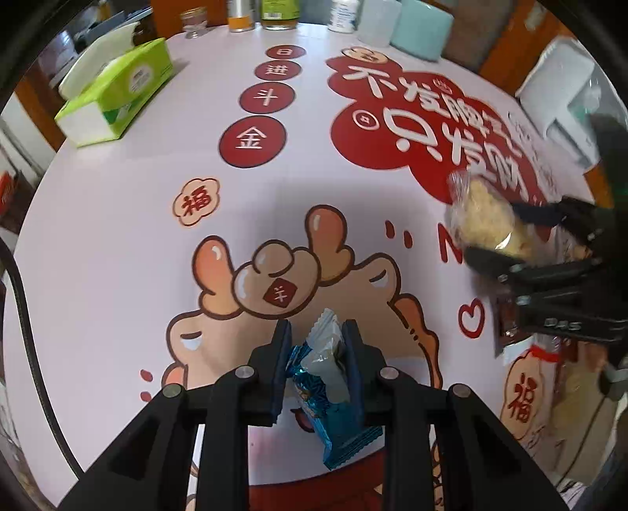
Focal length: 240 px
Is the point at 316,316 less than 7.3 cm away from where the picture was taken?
No.
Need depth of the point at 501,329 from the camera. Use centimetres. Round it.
Approximately 14 cm.
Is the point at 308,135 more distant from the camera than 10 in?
No.
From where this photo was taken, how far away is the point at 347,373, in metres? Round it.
Approximately 0.09 m.
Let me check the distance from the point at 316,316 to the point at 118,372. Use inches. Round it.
Approximately 5 in.
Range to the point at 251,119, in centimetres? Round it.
Approximately 18 cm.
